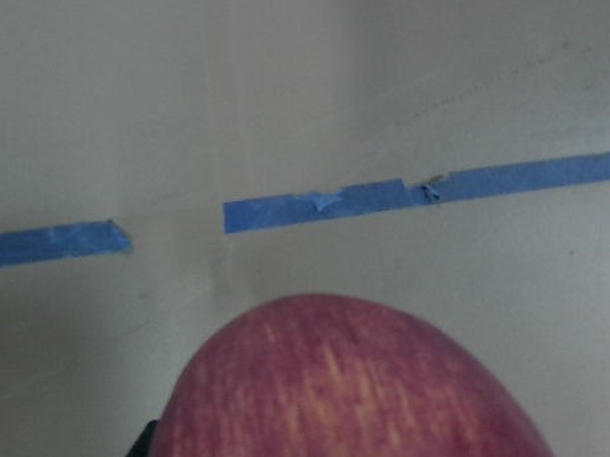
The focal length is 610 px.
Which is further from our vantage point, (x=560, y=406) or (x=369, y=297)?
(x=560, y=406)

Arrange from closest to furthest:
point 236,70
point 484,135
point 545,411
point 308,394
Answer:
point 308,394, point 236,70, point 484,135, point 545,411

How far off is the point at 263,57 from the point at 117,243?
7.1 cm

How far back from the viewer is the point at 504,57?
0.201 m

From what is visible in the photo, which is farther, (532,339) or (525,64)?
(532,339)

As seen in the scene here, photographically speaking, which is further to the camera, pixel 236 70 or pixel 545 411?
pixel 545 411

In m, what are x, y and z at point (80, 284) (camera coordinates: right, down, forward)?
(-0.068, 0.017, 0.185)

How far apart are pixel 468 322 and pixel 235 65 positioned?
117 mm

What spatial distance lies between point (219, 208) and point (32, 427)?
9.0 cm

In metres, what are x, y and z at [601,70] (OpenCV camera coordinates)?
(0.099, -0.053, 0.209)

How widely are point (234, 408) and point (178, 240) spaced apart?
79 mm

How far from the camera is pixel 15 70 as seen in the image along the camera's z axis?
0.557 ft

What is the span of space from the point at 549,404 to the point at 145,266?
0.154 metres

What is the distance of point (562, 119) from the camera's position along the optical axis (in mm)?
210

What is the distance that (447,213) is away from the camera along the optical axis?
20.7 centimetres

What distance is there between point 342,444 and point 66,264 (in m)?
0.111

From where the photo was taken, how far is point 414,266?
0.681ft

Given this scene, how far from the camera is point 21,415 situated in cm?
18.8

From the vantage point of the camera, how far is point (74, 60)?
17.3 cm

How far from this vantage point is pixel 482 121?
203mm

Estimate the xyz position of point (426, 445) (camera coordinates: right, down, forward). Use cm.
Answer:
(2.1, 3.8, 11.0)

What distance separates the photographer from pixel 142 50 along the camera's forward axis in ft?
0.578

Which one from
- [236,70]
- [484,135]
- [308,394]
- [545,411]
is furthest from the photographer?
[545,411]
